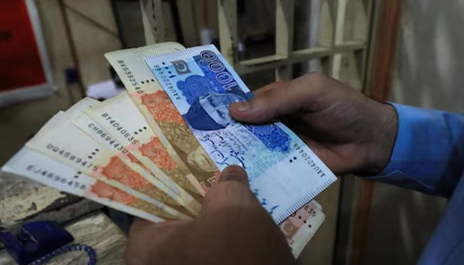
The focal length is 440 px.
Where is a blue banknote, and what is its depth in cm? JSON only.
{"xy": [238, 140], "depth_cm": 31.3}
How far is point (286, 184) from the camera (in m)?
0.302
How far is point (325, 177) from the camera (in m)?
0.312
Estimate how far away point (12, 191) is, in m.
0.389
